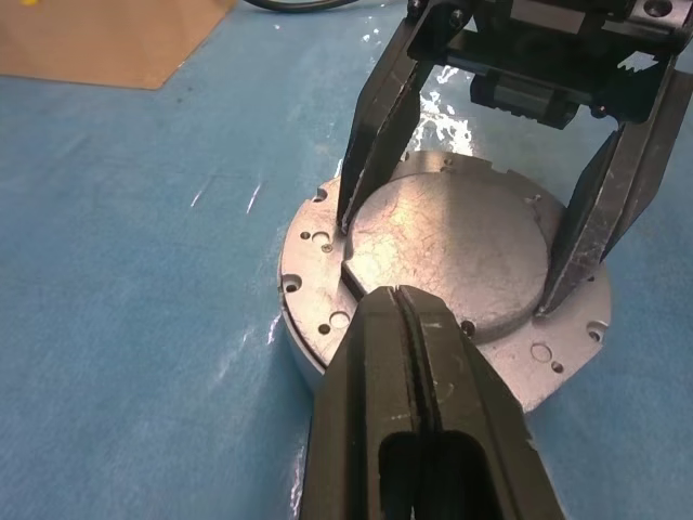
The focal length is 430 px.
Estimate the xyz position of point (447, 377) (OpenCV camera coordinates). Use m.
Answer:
(0.015, 0.017, 0.066)

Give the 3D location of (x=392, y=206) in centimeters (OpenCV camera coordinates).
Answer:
(1.3, -1.7, 12.4)

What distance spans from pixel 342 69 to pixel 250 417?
8.84 inches

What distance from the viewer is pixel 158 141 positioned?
22.0 cm

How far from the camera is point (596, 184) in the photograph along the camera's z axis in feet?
0.363

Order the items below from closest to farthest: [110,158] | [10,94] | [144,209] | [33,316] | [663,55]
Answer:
[663,55], [33,316], [144,209], [110,158], [10,94]

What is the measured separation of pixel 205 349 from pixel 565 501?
0.116 metres

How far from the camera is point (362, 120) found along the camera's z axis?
126 millimetres

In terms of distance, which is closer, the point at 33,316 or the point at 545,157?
the point at 33,316

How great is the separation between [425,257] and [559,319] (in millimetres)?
38

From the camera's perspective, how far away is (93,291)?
0.158 meters

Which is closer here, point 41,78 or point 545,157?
point 545,157

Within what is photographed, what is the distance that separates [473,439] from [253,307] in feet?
0.360

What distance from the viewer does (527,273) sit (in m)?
0.112

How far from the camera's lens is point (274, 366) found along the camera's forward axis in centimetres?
13.9

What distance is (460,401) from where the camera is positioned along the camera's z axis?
0.062 metres

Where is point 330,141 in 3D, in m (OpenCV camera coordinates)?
(-0.009, -0.064, 0.221)

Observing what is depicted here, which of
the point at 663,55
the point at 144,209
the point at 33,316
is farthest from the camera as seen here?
the point at 144,209

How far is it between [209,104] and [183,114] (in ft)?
0.054

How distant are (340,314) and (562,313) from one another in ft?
0.191

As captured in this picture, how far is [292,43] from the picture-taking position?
0.969ft

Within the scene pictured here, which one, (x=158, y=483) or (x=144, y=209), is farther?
(x=144, y=209)

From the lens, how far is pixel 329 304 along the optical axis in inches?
4.46
